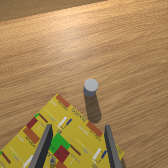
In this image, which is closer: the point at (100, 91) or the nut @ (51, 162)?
the nut @ (51, 162)
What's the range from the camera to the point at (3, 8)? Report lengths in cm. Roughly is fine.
~132 cm
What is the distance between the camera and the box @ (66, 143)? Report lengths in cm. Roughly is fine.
~21 cm
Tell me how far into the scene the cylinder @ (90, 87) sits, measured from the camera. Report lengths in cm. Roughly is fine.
~23 cm
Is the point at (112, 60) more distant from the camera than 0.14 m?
yes
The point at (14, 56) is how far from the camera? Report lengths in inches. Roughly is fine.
~12 in
